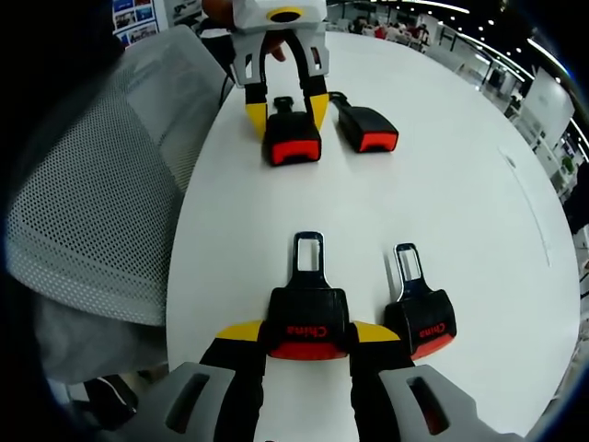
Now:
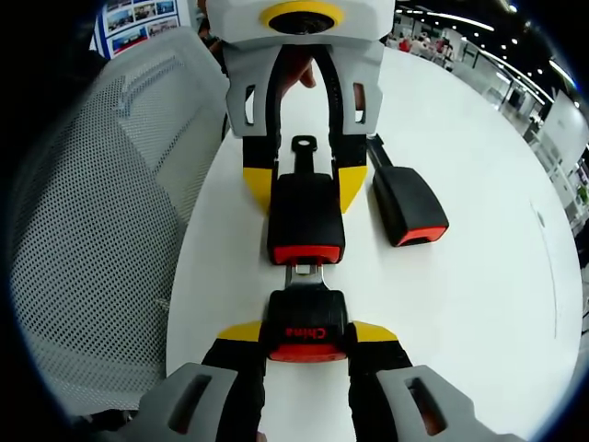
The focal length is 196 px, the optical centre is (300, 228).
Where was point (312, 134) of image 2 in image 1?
[288, 95]
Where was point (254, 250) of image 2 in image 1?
[255, 161]
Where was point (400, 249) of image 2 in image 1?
[363, 155]
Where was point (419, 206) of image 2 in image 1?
[371, 123]
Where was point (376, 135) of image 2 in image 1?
[340, 94]
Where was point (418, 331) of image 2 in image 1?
[391, 209]
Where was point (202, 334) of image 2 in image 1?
[210, 225]
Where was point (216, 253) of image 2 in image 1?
[223, 168]
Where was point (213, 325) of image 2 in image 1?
[220, 215]
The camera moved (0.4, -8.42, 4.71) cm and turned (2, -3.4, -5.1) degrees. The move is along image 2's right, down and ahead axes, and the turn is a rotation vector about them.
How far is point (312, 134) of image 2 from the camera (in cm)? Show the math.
In image 1: (288, 95)
Lens distortion: too large to triangulate
Depth ~ 22.2 cm
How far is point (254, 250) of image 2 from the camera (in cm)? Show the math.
In image 1: (255, 161)
Lens distortion: small
Corrected for the turn = (255, 161) rotated by (-2, 3.4, 5.1) degrees = (273, 166)
Parallax in y = 166 - 250 = -84 px
Pixels from centre = 166 - 228 = -62 px
Depth = (focal length * move down - pixels from centre * move ahead) / parallax = (196 * (-8.42) - (-62) * 4.71) / (-84) = (-1650.32 - (-292.02)) / (-84) = -1358.3 / (-84) = 16.2 cm
